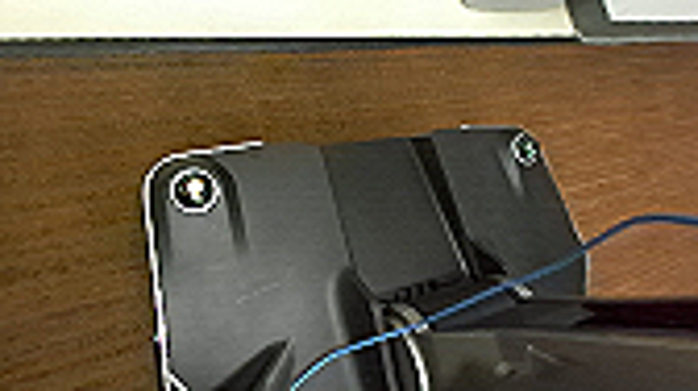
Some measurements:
Which has the lower depth value, point (213, 97) or point (355, 330)?
Answer:
point (355, 330)
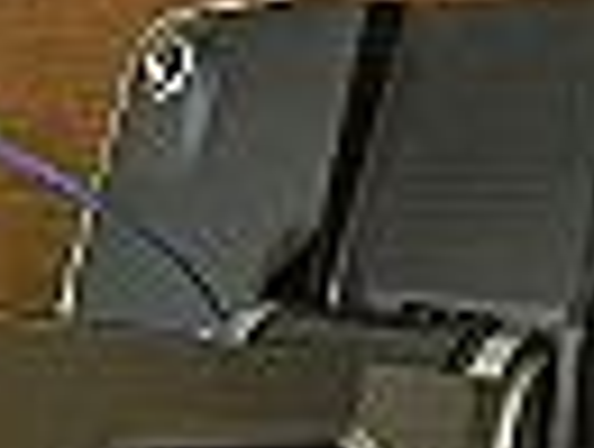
Which has the lower depth value, point (114, 416) or point (370, 196)?
Answer:
point (114, 416)
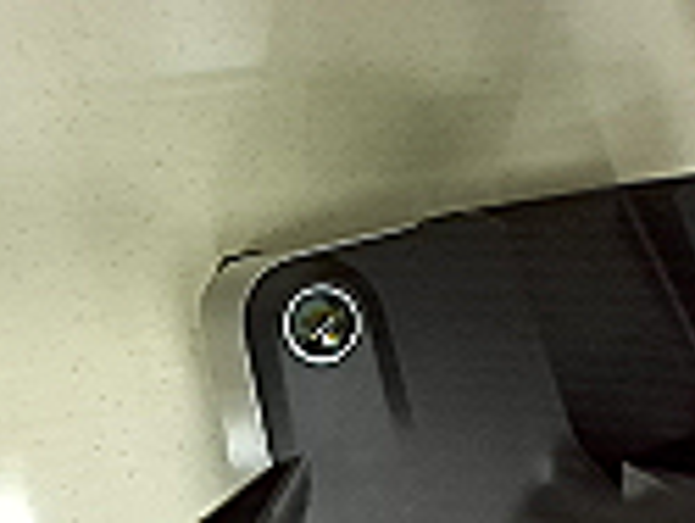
Which has the lower depth value, point (647, 69) or point (631, 303)?
Answer:
point (631, 303)
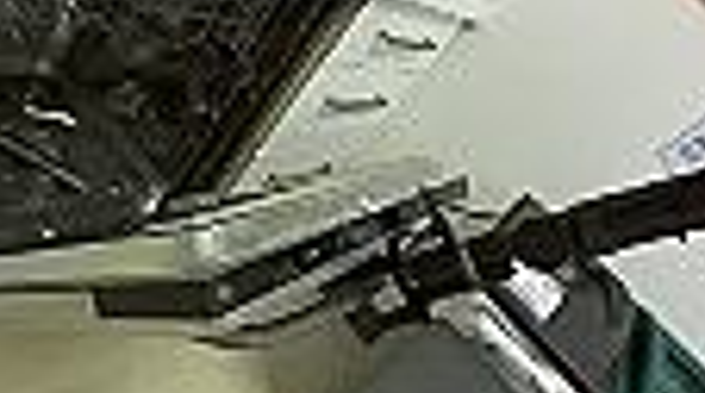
Which has the lower depth value, point (608, 102) or point (215, 246)?
Answer:
point (215, 246)
